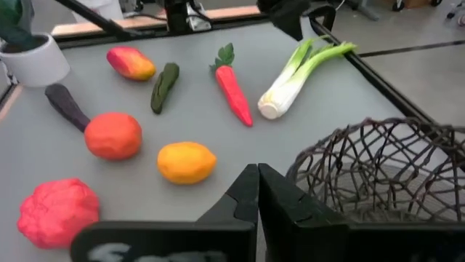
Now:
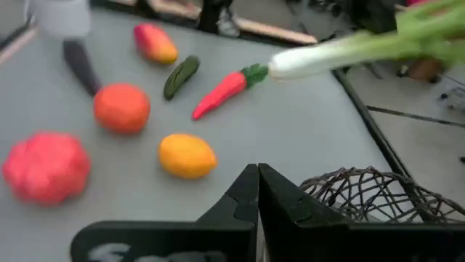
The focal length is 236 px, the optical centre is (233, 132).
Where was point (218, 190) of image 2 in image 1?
[227, 186]
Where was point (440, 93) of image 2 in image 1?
[446, 14]
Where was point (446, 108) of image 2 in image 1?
[456, 27]
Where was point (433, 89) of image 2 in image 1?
[437, 11]
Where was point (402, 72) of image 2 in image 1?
[398, 5]
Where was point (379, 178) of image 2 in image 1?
[380, 127]
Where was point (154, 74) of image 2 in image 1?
[139, 92]
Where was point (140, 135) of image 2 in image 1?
[138, 154]
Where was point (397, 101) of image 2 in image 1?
[400, 38]
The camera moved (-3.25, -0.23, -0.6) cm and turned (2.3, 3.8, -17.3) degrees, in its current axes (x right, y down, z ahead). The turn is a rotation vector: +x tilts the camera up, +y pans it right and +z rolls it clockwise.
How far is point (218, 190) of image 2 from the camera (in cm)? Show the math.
Match in image 1: (227, 186)
Lens distortion: small
With the camera's turn undone = (227, 186) rotated by (-2.3, -3.8, 17.3) degrees = (194, 190)
Disparity in x = 194 - 218 = -24 px
Pixels from centre = 194 - 233 = -39 px
Depth = (focal length * move right - pixels from centre * move ahead) / disparity = (236 * (-3.25) - (-39) * (-0.6)) / (-24) = (-767 - 23.4) / (-24) = -790.4 / (-24) = 32.9 cm
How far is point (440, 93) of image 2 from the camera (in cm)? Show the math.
Match in image 1: (446, 14)
Lens distortion: small
With the camera's turn undone = (446, 14) rotated by (-2.3, -3.8, 17.3) degrees = (439, 93)
Disparity in x = 439 - 440 = -1 px, too small to triangulate
Depth: about 287.1 cm
